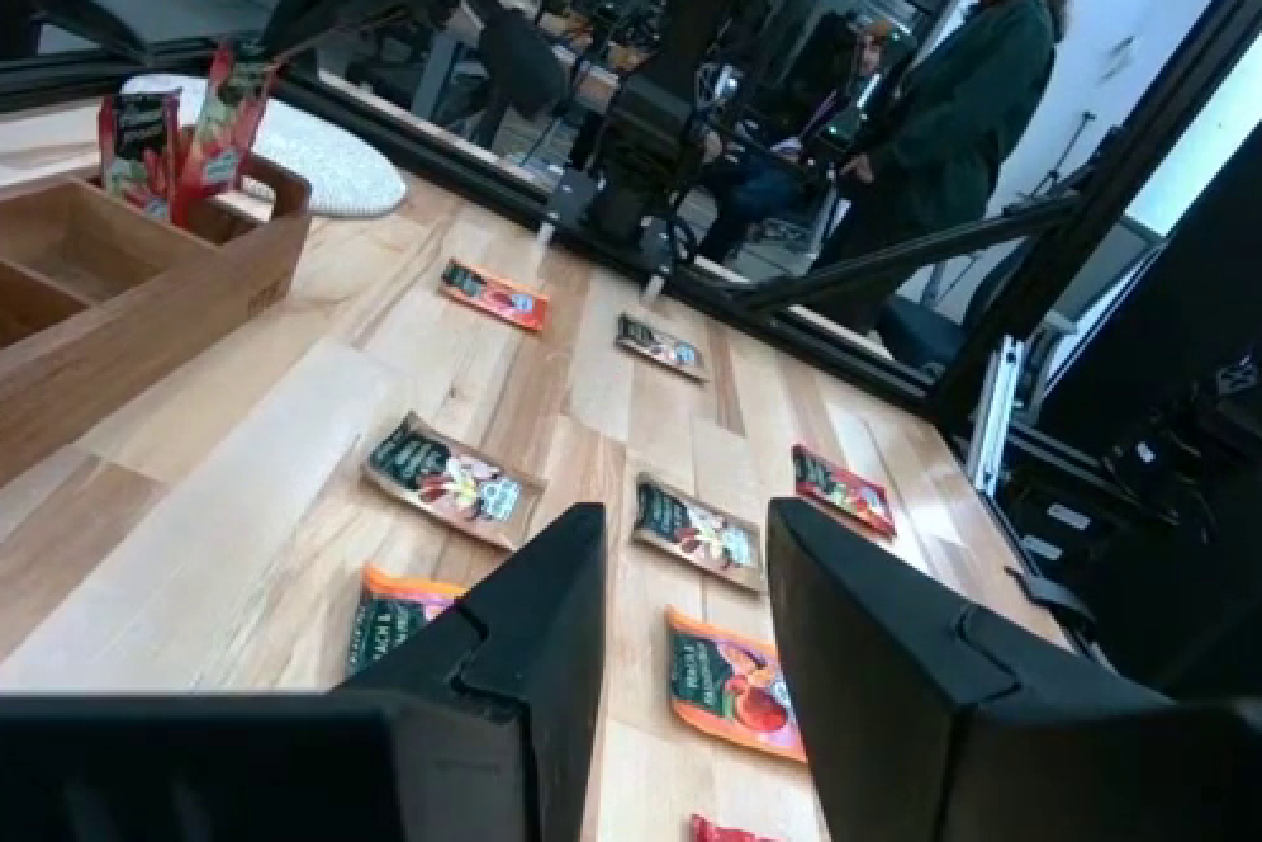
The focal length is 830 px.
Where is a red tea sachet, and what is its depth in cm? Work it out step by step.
Position in the image: (138, 123)
Edge pixels: (138, 95), (138, 206)
Size in pixels = 206 - 95 = 111 px
True size ≈ 4.8 cm
Depth = focal length · true size / size in pixels = 830 · 4.8 / 111 = 35.9 cm
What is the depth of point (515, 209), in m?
0.737
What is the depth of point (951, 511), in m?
0.634
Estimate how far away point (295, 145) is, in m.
0.618
